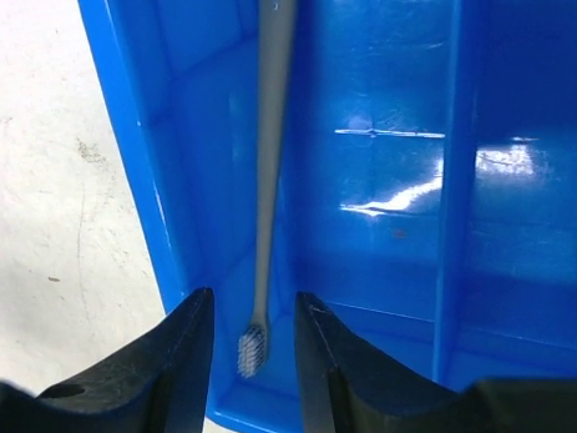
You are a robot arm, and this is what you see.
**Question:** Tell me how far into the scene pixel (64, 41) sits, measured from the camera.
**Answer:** ~0.243m

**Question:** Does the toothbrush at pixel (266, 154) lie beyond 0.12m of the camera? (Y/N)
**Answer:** Y

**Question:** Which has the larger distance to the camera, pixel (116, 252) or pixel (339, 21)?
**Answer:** pixel (116, 252)

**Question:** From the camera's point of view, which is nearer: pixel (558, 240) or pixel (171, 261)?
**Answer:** pixel (171, 261)

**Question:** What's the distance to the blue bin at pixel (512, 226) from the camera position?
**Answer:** ~0.194m

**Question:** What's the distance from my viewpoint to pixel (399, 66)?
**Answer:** ~0.183m

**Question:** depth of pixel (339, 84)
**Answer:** ~0.194m

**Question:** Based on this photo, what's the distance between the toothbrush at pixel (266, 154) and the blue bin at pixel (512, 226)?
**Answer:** ~0.099m

